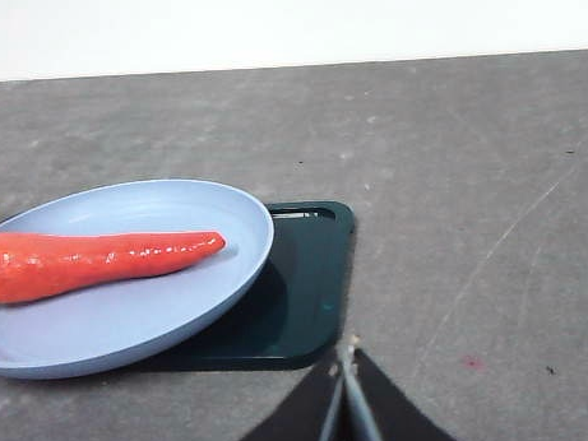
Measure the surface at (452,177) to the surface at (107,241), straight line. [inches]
About 10.2in.
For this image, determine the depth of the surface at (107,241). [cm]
About 35.6cm.
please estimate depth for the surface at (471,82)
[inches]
About 25.1in.
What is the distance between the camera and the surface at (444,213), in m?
About 0.406m.
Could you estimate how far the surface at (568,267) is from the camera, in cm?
About 33.4cm.
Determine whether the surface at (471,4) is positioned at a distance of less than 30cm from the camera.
No.
